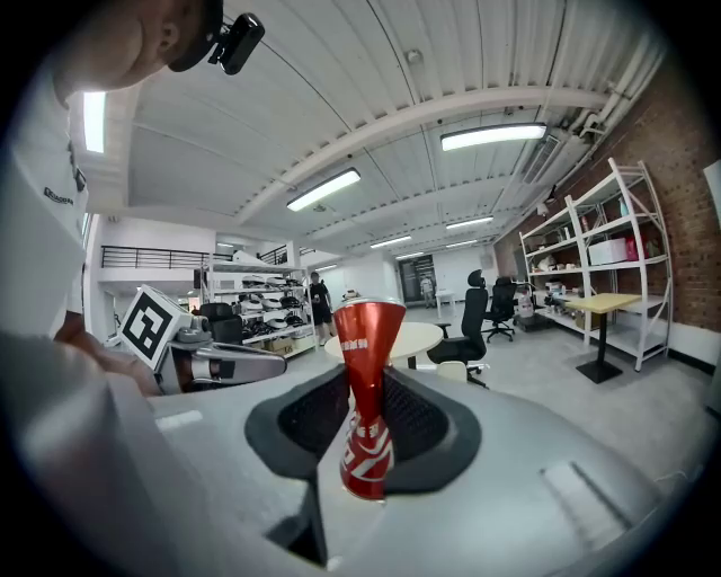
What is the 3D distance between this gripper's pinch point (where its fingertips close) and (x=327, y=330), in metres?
3.935

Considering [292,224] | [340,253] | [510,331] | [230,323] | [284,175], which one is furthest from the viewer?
[340,253]

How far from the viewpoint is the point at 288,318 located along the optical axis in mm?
3097

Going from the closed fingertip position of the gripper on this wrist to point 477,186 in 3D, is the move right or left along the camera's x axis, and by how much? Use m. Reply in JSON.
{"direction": "right", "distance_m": 1.948}

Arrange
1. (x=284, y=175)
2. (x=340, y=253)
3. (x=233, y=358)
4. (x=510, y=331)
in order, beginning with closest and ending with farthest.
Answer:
(x=233, y=358)
(x=284, y=175)
(x=510, y=331)
(x=340, y=253)

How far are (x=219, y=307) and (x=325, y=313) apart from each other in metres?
2.538

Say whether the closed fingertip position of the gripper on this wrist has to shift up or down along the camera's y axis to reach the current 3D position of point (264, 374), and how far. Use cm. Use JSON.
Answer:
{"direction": "down", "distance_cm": 4.8}

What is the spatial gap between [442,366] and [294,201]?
2383mm

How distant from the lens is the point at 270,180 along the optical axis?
75.90 inches

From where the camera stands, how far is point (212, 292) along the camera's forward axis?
1780 millimetres

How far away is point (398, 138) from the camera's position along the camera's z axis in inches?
61.89

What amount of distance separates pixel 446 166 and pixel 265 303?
3592 mm

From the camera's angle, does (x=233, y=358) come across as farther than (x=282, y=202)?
No

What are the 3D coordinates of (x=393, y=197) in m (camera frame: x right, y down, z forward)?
(0.497, -1.561, 2.925)

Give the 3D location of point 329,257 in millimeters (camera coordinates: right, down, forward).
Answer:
(-1143, -769, 5119)

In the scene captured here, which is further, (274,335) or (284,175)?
(274,335)

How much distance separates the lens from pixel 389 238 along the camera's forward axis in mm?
5042

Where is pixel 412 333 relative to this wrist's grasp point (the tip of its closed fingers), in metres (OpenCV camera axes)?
(0.379, 0.355, 1.210)

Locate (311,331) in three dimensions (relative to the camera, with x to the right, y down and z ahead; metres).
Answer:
(-1.162, 1.041, 3.405)

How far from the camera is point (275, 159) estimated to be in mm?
1578

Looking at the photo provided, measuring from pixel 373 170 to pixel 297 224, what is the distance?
6.769ft

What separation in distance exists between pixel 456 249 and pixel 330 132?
4814 millimetres

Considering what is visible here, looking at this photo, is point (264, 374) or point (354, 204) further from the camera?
point (354, 204)

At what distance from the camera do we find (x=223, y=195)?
1.893 meters

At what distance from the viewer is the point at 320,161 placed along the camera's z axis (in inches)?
62.21

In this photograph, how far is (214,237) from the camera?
5.881 m

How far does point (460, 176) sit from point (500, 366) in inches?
111.61
